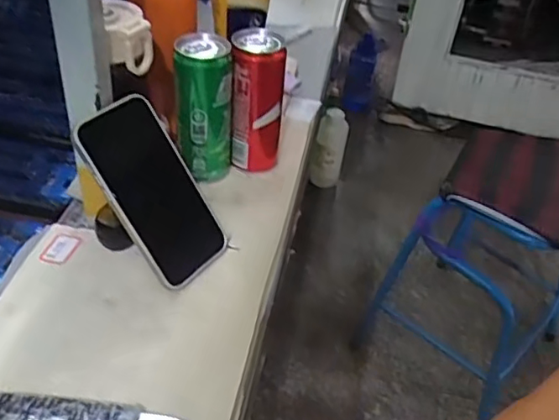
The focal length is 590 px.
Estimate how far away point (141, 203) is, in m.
0.507
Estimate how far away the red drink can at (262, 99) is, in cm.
61.4
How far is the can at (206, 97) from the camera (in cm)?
59.1
